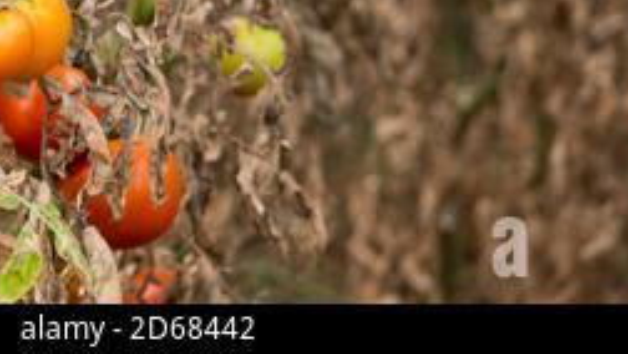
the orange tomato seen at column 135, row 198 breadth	0.2 ft
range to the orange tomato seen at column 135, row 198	6.4 ft
